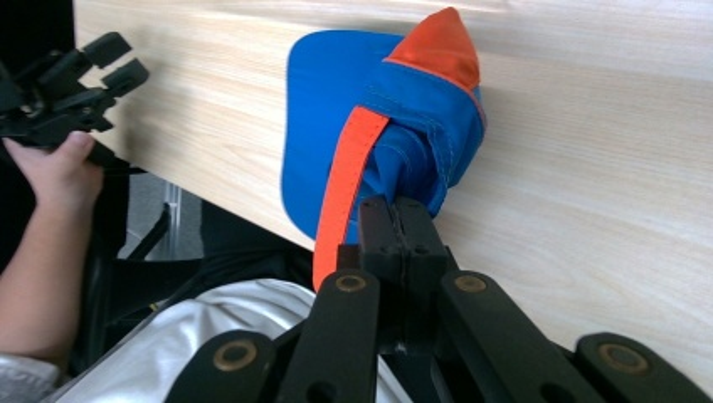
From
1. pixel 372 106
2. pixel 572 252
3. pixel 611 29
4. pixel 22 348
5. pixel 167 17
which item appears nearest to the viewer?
pixel 372 106

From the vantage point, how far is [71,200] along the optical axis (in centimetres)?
39.1

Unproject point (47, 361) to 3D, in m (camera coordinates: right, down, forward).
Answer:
(-0.376, 0.197, 0.444)

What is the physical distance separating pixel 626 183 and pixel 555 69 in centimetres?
7.8

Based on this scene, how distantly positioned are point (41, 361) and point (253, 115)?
399 millimetres

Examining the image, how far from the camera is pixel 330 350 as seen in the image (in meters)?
0.055

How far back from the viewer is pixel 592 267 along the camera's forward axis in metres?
0.226

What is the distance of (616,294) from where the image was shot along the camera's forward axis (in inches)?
8.72

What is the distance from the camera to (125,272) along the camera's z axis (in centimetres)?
54.0

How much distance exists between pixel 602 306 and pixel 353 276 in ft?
0.732

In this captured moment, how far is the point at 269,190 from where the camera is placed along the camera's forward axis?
0.356m

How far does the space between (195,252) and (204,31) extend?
129.2 cm

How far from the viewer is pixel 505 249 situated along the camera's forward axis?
0.251 metres

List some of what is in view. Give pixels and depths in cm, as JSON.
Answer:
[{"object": "blue fabric", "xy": [337, 101], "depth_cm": 27.5}]

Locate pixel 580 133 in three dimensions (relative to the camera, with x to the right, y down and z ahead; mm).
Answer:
(134, -40, 216)

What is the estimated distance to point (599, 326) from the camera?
23.0 centimetres

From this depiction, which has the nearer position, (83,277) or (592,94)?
(592,94)

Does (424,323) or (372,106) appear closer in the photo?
(424,323)
